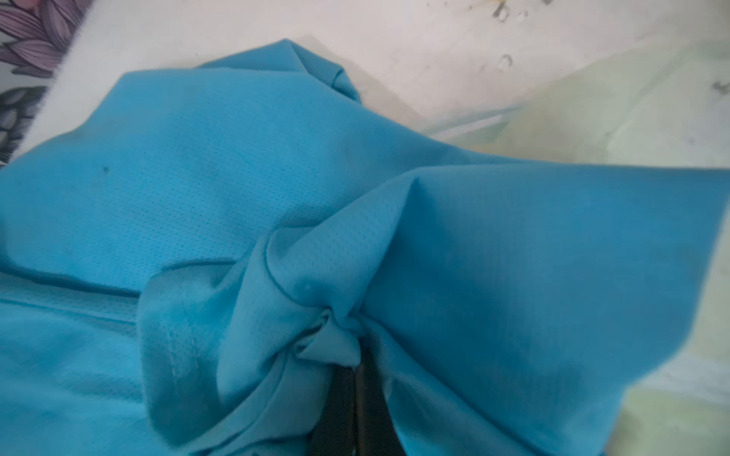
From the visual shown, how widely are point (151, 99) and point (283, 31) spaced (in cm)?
6.5

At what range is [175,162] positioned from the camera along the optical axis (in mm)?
88

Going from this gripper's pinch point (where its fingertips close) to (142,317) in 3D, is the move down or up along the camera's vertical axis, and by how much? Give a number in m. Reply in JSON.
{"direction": "up", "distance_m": 0.020}

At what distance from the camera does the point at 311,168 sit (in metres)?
0.09

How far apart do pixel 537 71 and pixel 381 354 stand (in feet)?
0.42

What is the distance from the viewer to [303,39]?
12.2 cm

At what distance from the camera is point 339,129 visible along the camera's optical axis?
92mm

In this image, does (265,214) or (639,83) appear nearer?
(265,214)

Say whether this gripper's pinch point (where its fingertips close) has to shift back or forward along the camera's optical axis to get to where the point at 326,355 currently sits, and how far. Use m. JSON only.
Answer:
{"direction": "back", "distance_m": 0.017}

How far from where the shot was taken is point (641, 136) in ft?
0.36

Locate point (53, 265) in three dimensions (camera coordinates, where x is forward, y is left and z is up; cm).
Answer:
(9.4, 11.2, -1.6)

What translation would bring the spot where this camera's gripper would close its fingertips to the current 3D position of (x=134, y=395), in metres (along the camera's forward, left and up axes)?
(0.000, 0.081, -0.010)

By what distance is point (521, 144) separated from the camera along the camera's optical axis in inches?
4.49

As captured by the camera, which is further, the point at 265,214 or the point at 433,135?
the point at 433,135

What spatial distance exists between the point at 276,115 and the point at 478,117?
8.8 cm

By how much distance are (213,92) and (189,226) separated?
4.5 cm

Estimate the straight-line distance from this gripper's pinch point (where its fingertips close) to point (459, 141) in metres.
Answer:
0.10

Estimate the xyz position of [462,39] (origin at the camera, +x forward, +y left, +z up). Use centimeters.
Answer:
(11.7, -4.9, 7.7)

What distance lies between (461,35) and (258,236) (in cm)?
12.0

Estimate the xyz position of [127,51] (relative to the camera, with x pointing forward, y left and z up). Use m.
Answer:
(0.129, 0.115, 0.079)

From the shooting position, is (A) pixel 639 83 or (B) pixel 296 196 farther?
(A) pixel 639 83

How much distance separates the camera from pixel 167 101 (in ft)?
0.31

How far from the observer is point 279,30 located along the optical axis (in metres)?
0.12

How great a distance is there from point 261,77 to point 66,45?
0.415 feet

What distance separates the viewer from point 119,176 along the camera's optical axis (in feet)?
0.29
